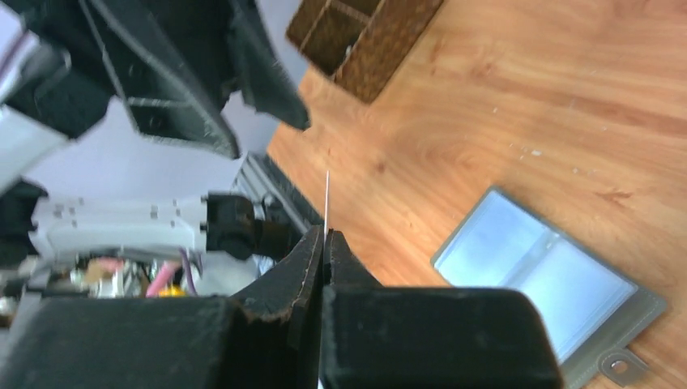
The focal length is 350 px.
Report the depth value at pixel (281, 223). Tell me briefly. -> 58.2 centimetres, roughly.
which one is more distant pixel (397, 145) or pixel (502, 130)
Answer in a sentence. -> Pixel (397, 145) sits farther back.
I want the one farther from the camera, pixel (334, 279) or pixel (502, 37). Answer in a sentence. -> It would be pixel (502, 37).
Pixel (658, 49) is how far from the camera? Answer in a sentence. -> Its depth is about 27.6 centimetres.
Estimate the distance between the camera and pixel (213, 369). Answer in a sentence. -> That's 3.4 centimetres.
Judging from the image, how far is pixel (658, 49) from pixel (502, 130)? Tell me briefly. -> Estimated: 12.9 centimetres.
